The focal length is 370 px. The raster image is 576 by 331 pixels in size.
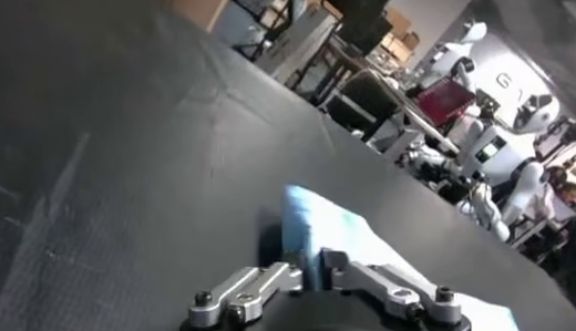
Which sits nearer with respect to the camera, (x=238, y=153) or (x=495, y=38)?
(x=238, y=153)

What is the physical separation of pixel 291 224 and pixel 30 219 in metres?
0.14

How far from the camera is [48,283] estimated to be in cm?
14.7

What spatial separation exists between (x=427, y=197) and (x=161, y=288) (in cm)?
53.4

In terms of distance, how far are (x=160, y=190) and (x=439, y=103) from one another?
6.133 ft

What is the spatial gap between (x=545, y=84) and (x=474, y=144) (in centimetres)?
565.6

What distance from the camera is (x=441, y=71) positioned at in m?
2.80

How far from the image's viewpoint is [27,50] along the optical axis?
0.25 metres

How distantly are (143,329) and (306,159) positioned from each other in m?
0.28

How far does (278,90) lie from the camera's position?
0.54 meters

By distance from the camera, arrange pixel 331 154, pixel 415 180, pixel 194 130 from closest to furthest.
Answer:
pixel 194 130
pixel 331 154
pixel 415 180

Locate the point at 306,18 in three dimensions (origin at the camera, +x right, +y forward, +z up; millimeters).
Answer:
(137, 2681, 1081)

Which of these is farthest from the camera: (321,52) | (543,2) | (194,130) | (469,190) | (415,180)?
(543,2)

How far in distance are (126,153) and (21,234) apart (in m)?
0.09

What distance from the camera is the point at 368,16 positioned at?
2.05 metres

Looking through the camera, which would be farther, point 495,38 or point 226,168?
point 495,38

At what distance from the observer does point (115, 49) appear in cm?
32.6

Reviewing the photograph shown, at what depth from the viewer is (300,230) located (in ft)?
0.78

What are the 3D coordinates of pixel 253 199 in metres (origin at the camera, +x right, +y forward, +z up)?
(-0.027, 0.284, -0.027)

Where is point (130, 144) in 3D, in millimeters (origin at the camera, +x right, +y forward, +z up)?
(-104, 243, 14)

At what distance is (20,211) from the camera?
0.533ft

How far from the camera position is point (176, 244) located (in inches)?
8.01
